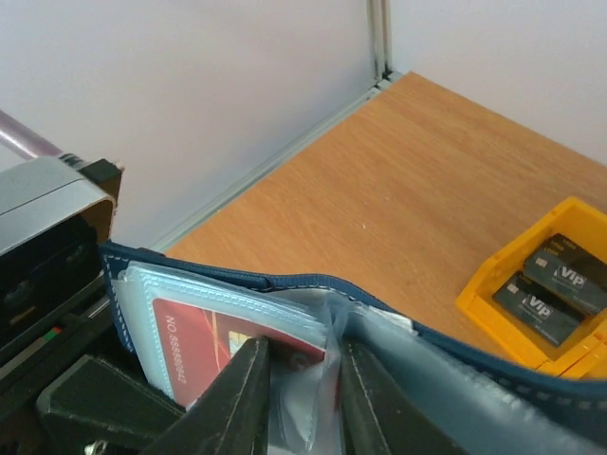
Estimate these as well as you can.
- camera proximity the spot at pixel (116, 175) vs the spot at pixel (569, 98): the spot at pixel (116, 175)
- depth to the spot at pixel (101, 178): 0.11m
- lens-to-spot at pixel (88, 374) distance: 0.12m
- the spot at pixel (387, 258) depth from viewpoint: 0.53m
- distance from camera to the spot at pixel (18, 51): 0.41m
